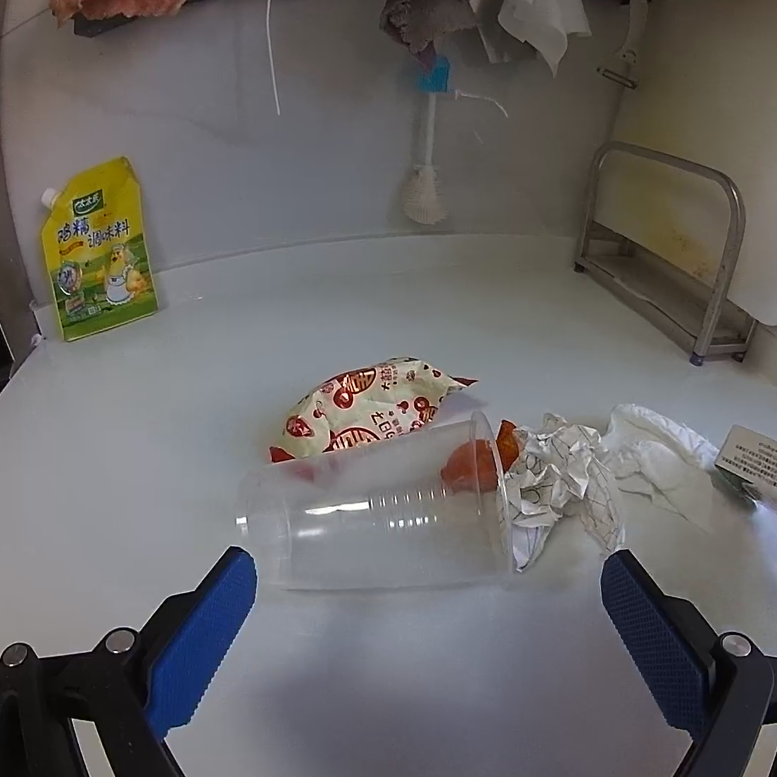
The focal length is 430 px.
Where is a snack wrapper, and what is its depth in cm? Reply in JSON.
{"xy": [395, 396], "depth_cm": 23.9}
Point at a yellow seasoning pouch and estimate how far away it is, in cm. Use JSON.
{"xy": [95, 250], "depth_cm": 31.8}
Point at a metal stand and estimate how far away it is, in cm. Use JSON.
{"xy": [654, 288], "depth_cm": 39.8}
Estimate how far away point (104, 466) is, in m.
0.218
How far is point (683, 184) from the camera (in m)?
0.292
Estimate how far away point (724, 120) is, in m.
0.234
